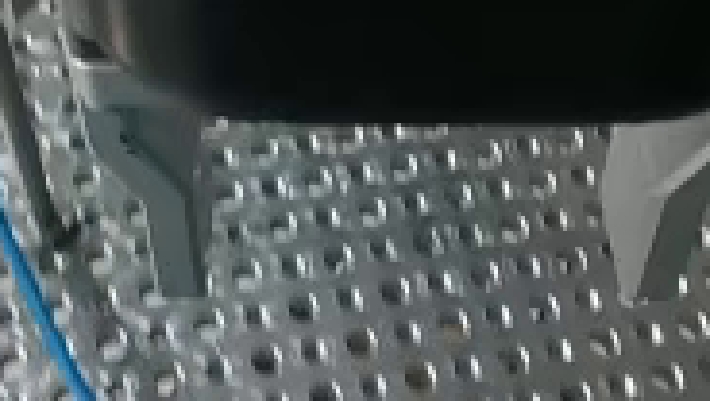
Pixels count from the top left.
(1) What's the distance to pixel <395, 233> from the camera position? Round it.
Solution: ~14 inches
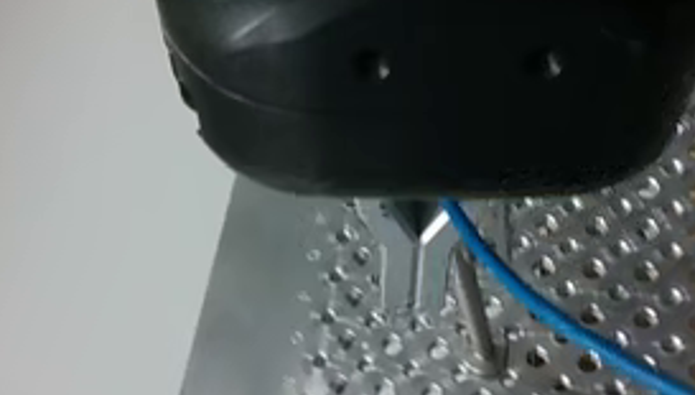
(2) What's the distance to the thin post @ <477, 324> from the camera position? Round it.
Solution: ~11 inches
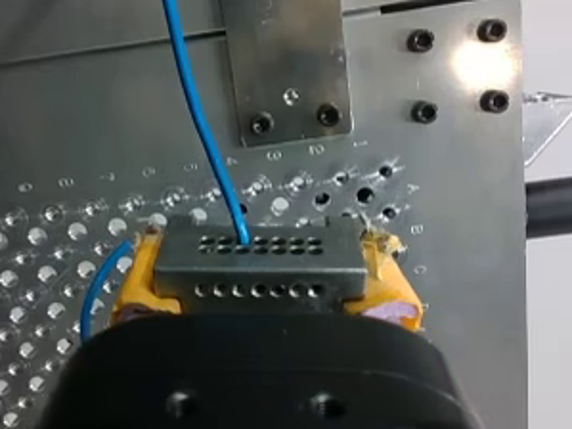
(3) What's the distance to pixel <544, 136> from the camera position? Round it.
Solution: ~12 inches
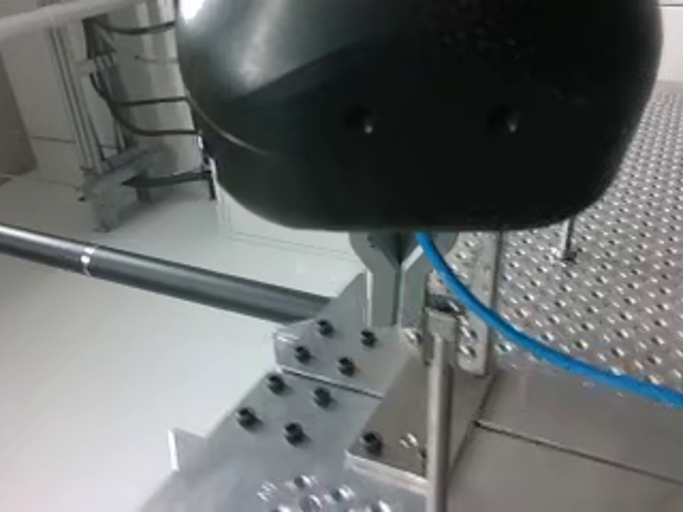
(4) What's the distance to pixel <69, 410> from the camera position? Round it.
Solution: ~56 inches
